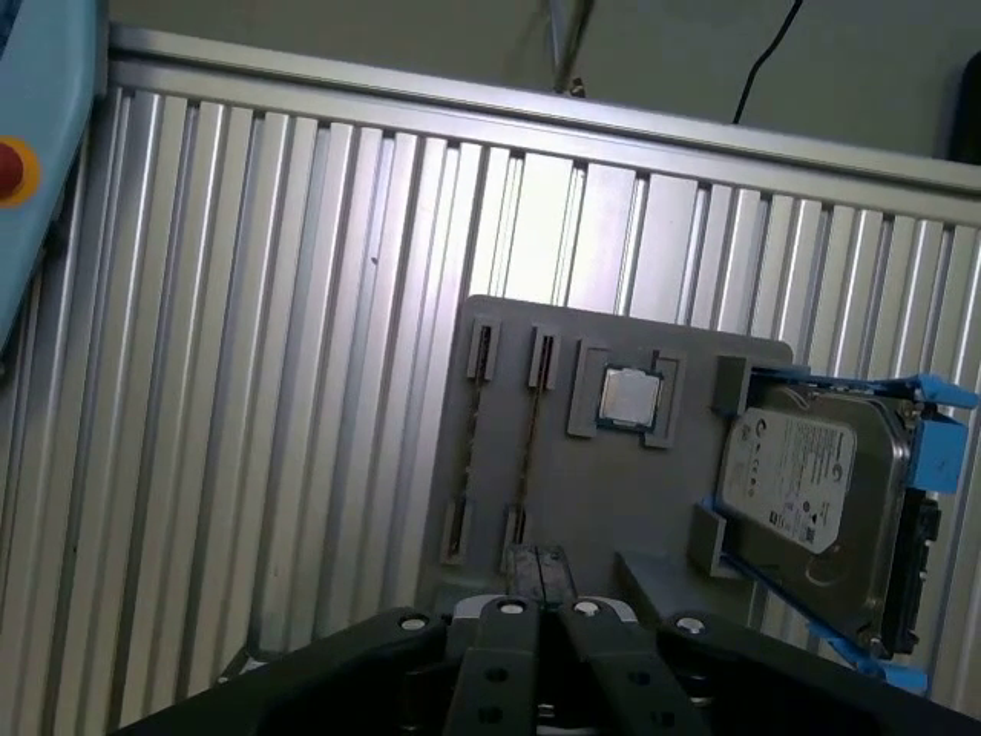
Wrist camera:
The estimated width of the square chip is 0.034 m.
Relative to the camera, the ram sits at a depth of 0.367 m.
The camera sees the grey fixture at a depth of 0.375 m.
